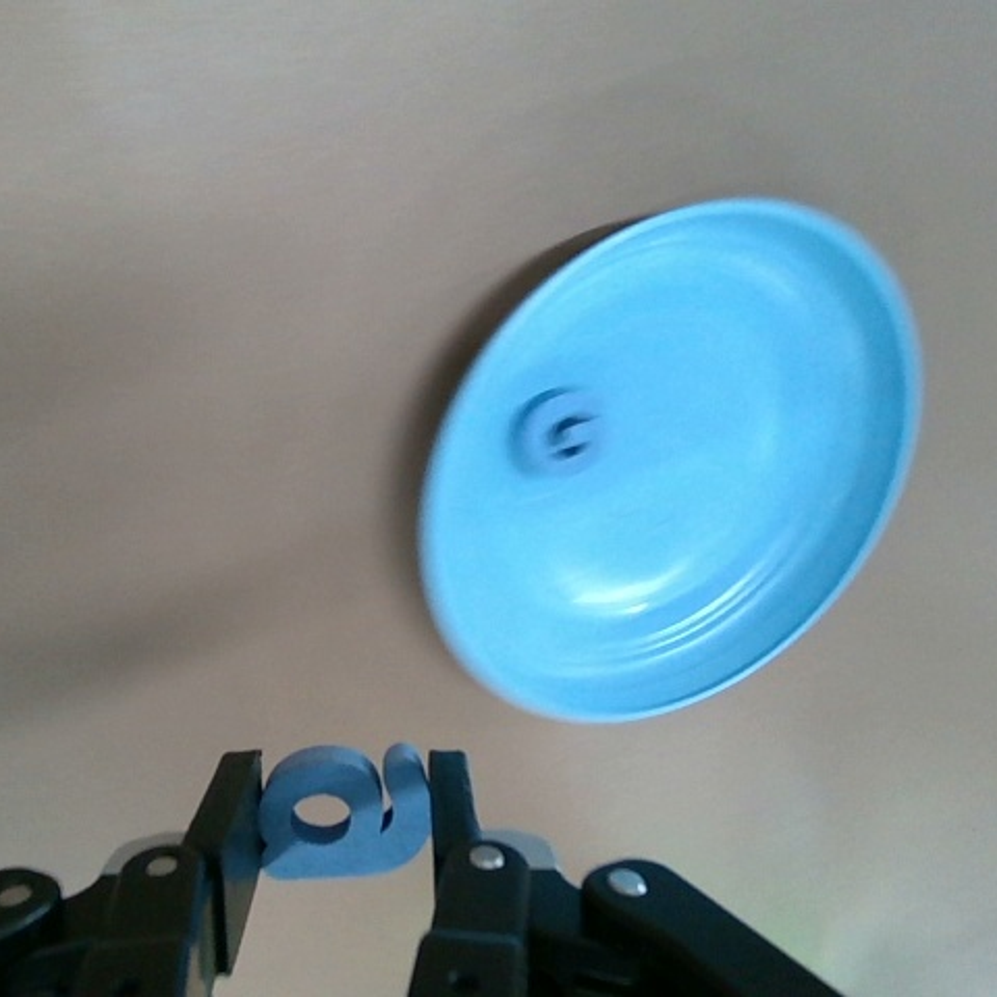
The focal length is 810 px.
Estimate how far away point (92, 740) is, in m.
0.281
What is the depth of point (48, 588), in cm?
25.5
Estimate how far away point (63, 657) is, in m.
0.265
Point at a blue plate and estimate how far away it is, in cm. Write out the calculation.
Position in the image: (674, 451)
Edge pixels: (465, 665), (875, 255)
Size in pixels = √((875 − 465)² + (665 − 255)²) = 580 px
True size ≈ 19.8 cm
Distance from the camera = focal length × true size / size in pixels = 810 × 19.8 / 580 = 27.7 cm
